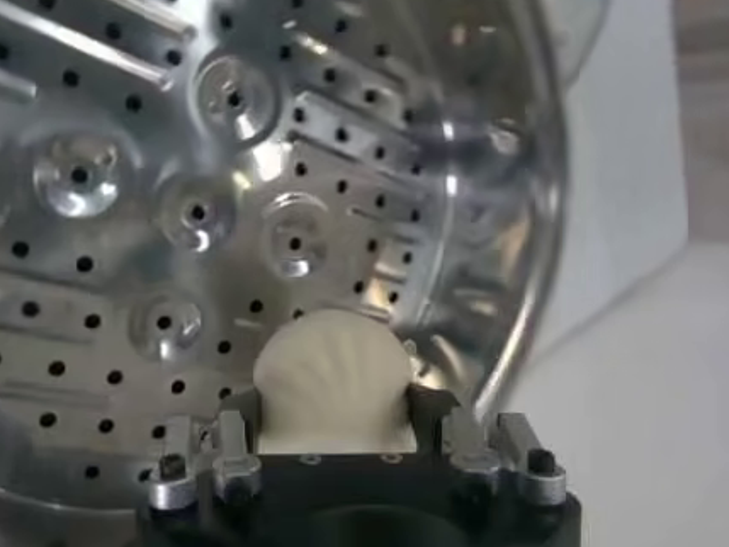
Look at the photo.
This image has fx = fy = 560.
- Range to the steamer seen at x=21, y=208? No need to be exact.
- roughly 8 inches
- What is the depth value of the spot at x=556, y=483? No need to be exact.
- roughly 6 inches
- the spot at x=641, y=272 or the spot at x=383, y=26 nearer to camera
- the spot at x=383, y=26
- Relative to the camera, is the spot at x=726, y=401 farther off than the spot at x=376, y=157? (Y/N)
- Y
